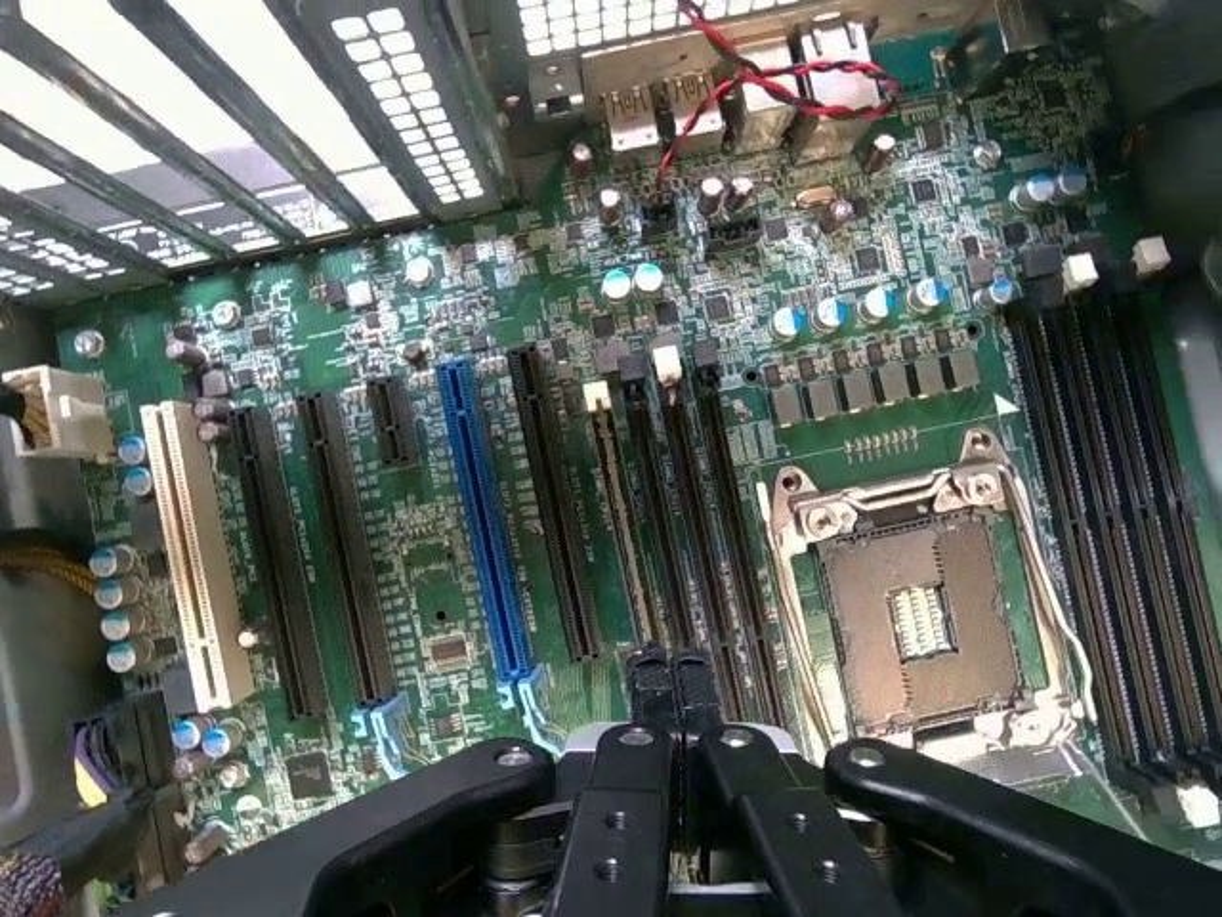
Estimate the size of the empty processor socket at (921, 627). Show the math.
Physical size ≈ 5.7 cm
Edge pixels: (902, 527), (940, 724)
Size in the image = √((940 - 902)² + (724 - 527)²) = 201 px
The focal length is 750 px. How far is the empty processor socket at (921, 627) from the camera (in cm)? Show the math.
Distance from the camera = focal length × physical size / size in the image = 750 × 5.7 / 201 = 21.3 cm
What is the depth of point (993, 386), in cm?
21.6
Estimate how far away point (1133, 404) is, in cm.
21.4
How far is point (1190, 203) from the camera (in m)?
0.20
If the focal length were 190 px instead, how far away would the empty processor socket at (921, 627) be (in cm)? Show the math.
Distance from the camera = focal length × physical size / size in the image = 190 × 5.7 / 201 = 5.4 cm
